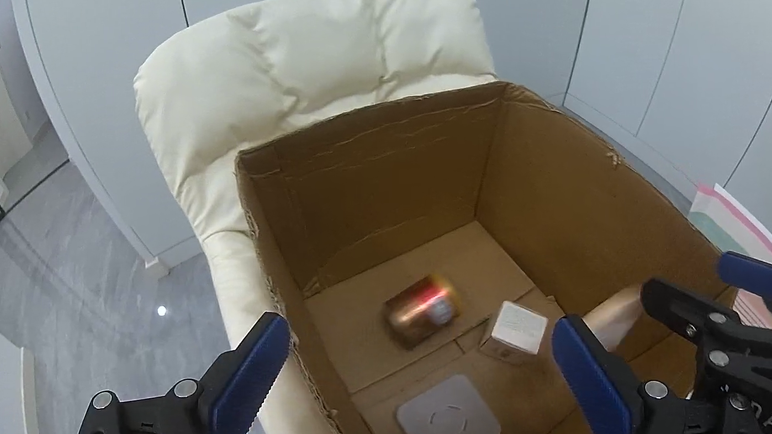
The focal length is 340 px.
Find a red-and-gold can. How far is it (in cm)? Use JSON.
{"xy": [423, 307], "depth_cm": 33.1}
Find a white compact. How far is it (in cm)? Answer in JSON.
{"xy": [448, 421], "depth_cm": 27.5}
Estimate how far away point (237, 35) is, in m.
0.32
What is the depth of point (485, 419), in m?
0.28
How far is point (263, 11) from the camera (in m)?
0.34
